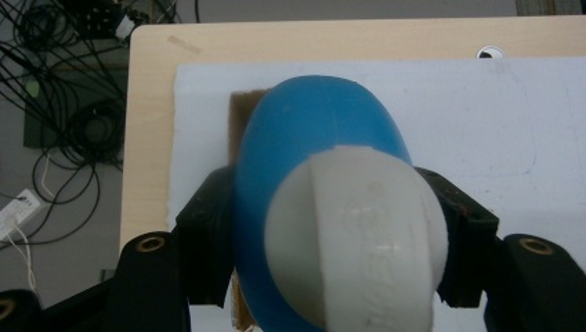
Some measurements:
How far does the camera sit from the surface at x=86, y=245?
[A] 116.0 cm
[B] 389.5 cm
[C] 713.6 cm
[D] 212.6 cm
A

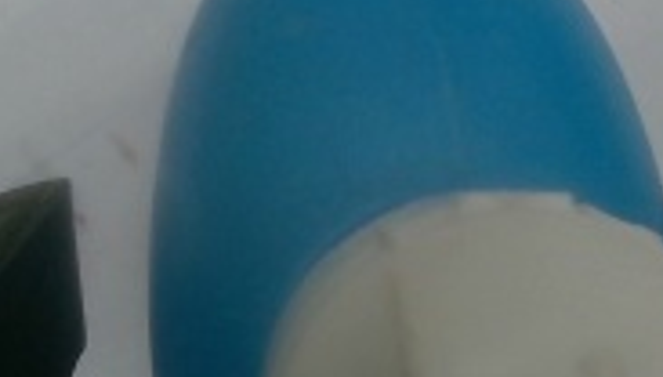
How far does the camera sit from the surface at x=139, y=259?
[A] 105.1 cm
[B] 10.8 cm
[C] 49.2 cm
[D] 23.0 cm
D

